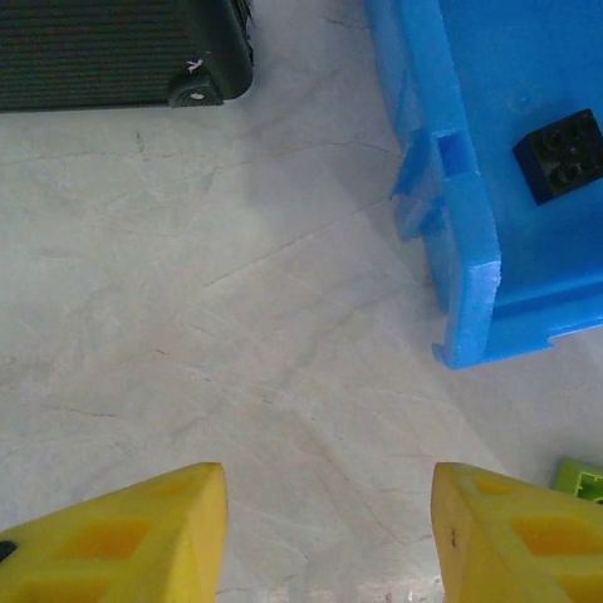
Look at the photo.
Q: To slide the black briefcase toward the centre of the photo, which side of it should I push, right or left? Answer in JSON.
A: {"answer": "left"}
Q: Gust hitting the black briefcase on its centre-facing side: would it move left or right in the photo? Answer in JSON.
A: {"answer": "left"}
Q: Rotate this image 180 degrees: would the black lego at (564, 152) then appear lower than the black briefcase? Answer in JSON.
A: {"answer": "no"}
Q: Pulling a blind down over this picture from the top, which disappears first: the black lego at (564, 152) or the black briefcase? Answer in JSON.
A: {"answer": "the black briefcase"}
